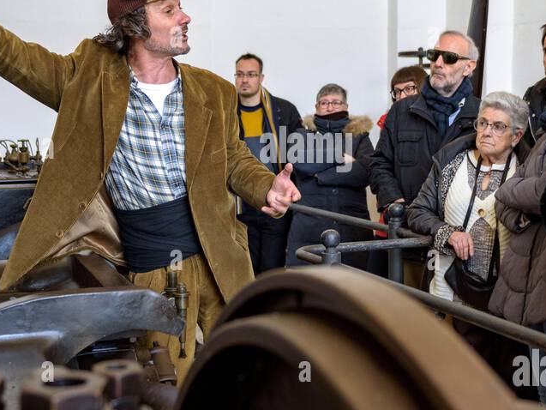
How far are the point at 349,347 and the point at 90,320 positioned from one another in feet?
4.16

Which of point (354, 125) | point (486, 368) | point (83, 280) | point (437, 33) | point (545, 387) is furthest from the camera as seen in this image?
point (437, 33)

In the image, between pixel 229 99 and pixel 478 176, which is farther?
pixel 478 176

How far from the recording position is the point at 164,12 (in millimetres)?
2914

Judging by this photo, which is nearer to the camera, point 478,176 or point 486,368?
point 486,368

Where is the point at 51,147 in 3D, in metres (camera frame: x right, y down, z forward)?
(-0.67, -0.17, 2.83)

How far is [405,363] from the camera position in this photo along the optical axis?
2.15ft

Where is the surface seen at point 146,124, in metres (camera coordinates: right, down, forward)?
(-0.40, -0.25, 2.91)

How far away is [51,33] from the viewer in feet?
21.5

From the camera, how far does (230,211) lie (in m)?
2.93

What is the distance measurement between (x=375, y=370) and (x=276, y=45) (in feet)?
21.5

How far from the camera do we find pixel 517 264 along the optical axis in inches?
127

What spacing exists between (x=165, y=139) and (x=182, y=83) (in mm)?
199

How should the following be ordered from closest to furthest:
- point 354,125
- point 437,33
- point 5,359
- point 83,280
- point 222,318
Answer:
point 222,318, point 5,359, point 83,280, point 354,125, point 437,33

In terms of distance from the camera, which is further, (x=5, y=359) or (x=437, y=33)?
(x=437, y=33)

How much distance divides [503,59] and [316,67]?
4.83 ft

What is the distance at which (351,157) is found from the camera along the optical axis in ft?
17.8

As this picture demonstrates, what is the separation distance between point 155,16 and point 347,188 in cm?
270

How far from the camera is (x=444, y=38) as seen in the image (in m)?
4.42

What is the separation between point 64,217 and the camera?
8.96ft

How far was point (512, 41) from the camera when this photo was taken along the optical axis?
6.57m

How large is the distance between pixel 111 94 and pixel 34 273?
61cm

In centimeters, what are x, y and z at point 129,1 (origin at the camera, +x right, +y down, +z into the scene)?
(-45, -65, 292)
